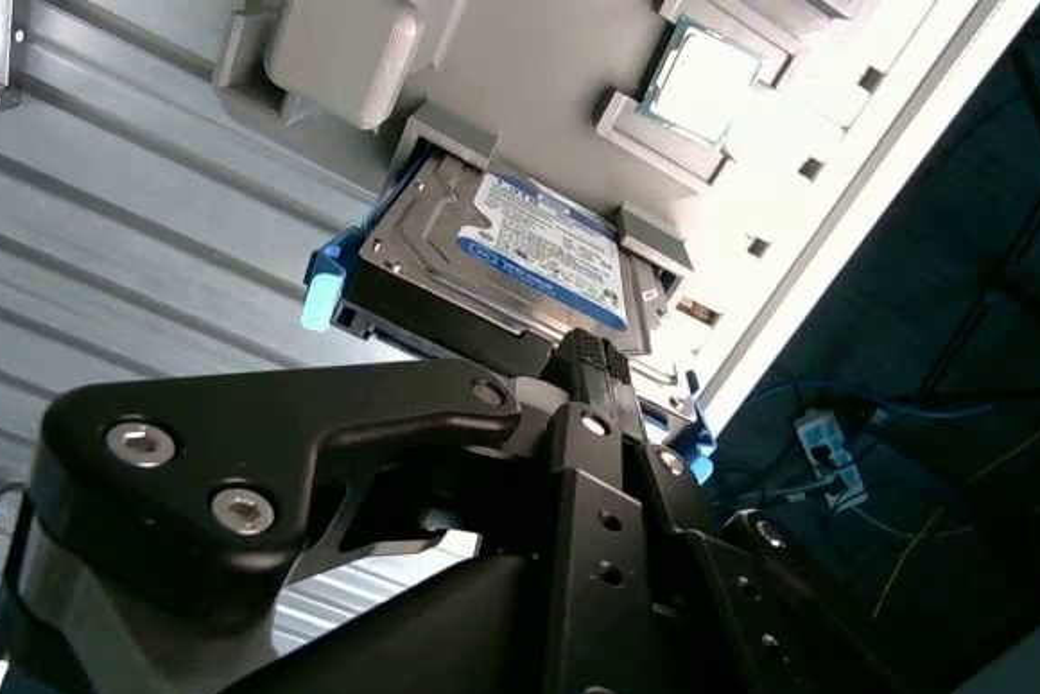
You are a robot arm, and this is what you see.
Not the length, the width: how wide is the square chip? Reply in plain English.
The square chip: about 3.7 centimeters.

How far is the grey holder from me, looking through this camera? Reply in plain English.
Roughly 16.0 centimeters.

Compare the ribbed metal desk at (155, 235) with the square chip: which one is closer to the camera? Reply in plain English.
It looks like the square chip is nearer.

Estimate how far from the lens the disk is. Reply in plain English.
The disk sits about 22.9 centimeters away.

